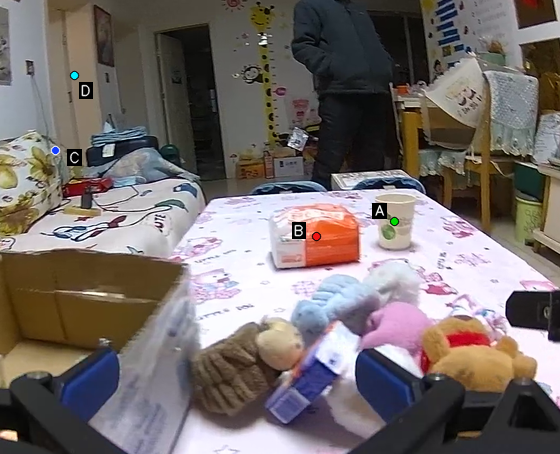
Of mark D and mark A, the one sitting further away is mark D.
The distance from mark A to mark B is 12.9 cm.
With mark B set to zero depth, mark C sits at 118.9 cm.
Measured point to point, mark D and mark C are 123.4 cm apart.
